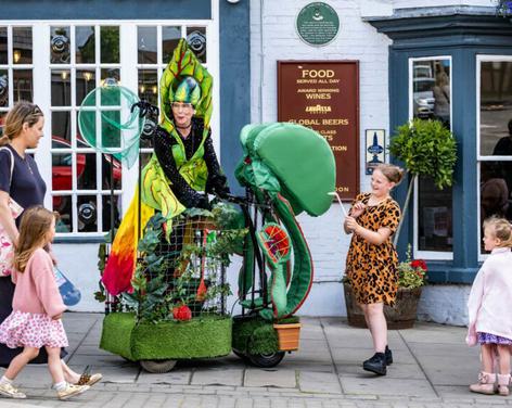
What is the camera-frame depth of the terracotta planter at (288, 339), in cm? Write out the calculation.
Edge pixels: (287, 323), (287, 351)
Real span parallel to the image plane: about 20.9 cm
Span in the image = 351 - 323 = 28 px
Focal length: about 1170 px
Depth = focal length * real span / span in the image = 1170 * 20.9 / 28 = 873.3 cm
